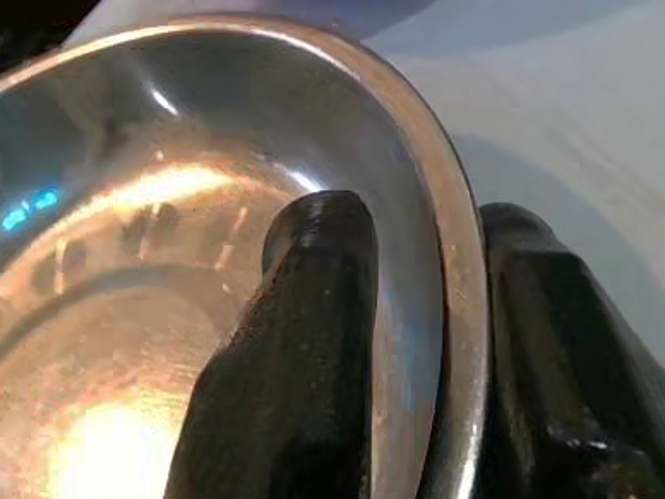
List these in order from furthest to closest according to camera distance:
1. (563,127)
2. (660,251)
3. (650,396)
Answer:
(563,127) > (660,251) > (650,396)

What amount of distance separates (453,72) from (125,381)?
0.101m

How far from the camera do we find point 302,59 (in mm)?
130

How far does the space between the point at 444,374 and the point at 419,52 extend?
0.120 m

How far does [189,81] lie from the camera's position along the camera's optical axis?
0.156 m

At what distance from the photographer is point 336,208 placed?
0.090m

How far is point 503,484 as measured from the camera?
0.223ft

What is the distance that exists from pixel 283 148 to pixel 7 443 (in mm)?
83

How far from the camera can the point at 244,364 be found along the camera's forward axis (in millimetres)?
67

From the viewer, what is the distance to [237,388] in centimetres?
6.5

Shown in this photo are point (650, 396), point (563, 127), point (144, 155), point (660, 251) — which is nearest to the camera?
point (650, 396)

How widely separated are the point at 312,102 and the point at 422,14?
0.224 feet

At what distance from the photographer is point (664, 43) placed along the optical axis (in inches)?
5.54

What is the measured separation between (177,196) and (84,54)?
0.040m

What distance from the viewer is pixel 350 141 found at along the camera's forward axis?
0.132 meters

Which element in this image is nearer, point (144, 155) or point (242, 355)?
point (242, 355)

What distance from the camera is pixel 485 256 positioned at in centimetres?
8.1

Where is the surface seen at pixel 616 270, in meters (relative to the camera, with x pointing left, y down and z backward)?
(-0.048, 0.003, -0.117)

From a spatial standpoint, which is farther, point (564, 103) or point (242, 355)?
point (564, 103)

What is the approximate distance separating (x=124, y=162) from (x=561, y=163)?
0.105 meters

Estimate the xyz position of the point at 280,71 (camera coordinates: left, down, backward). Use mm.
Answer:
(11, -36, -137)

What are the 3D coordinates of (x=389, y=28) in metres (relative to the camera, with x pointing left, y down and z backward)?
(-0.016, -0.061, -0.186)

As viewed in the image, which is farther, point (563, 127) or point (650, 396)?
point (563, 127)
